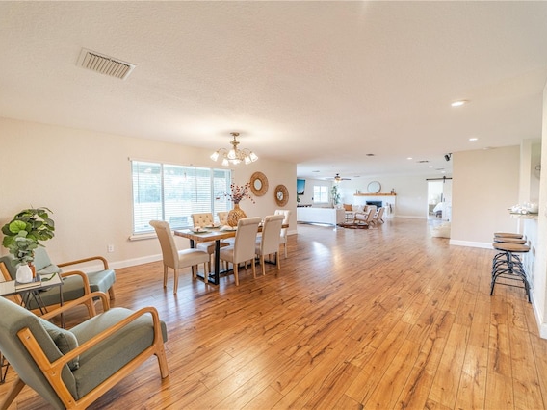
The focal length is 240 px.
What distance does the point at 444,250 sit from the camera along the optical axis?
17.7ft

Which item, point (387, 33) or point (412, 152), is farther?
point (412, 152)

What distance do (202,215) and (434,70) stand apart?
400cm

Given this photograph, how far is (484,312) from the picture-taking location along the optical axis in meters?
2.60

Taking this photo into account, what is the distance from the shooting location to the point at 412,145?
5.13 metres

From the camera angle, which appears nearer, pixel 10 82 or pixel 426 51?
pixel 426 51

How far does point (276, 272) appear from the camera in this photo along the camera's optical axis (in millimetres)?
3980

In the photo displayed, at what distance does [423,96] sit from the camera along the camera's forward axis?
2.60m

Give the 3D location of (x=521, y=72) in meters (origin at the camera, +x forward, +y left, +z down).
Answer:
(2.12, -2.22, -1.19)

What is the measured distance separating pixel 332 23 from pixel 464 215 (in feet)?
20.1

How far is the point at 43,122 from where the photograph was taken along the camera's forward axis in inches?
137

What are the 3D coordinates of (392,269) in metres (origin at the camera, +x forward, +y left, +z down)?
(4.07, -2.05, 1.12)

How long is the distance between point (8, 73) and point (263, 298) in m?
3.32

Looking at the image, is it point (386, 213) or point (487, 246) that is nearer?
point (487, 246)

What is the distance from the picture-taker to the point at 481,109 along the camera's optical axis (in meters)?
3.00

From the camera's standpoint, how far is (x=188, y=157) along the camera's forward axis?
5161 millimetres

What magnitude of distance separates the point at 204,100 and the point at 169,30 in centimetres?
113

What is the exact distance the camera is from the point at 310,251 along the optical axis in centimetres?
548

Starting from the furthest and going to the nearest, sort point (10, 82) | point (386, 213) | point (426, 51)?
point (386, 213), point (10, 82), point (426, 51)

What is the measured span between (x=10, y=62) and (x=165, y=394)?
278cm

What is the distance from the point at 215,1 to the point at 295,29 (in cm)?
51

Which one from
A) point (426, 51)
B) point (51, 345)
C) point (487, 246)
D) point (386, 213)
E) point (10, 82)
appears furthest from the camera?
point (386, 213)

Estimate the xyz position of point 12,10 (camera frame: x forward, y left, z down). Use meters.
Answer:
(1.37, 1.52, -1.13)
